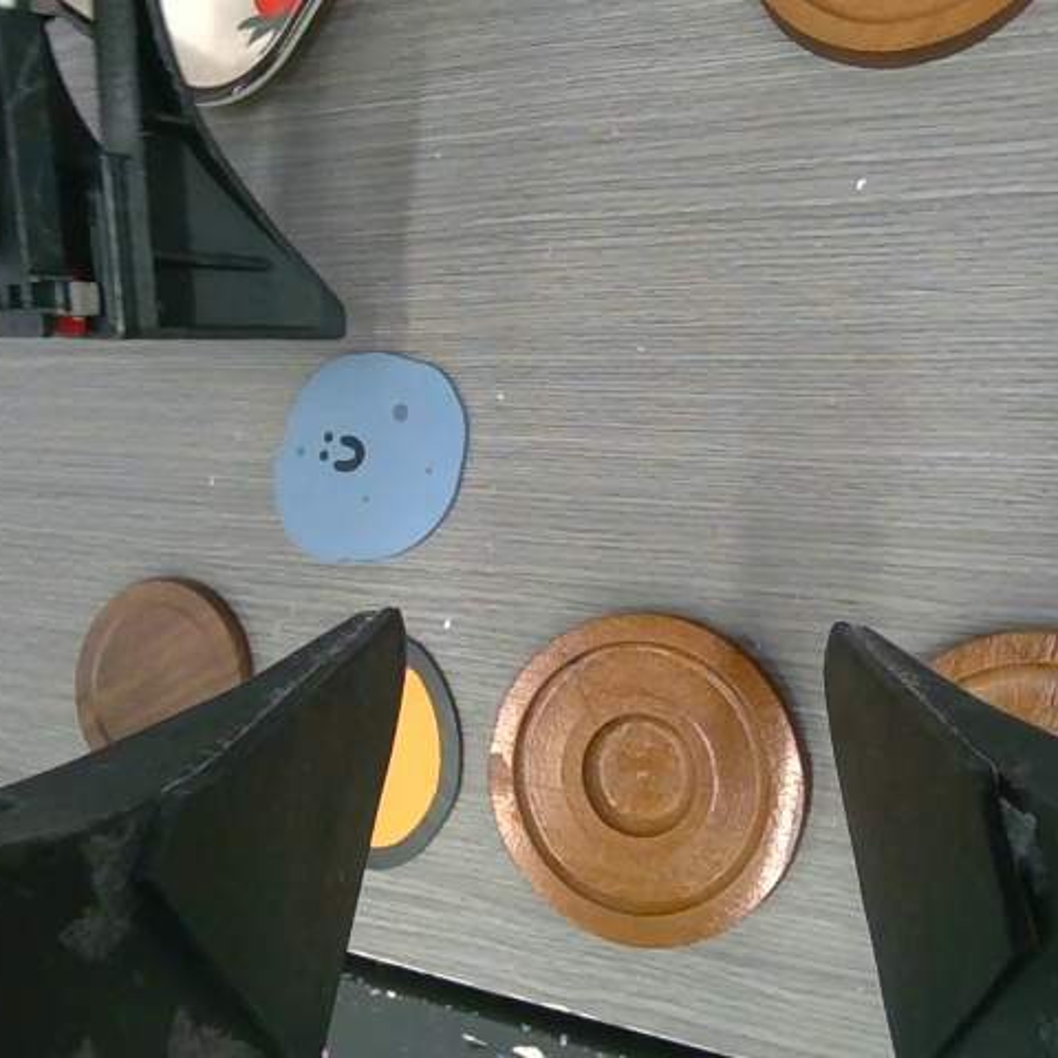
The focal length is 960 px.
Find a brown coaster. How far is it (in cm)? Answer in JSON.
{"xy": [649, 776], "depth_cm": 32.1}
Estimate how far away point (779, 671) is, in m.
0.312
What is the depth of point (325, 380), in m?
0.380
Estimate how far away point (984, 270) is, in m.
0.299
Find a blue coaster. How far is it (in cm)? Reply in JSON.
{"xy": [371, 457], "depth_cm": 37.0}
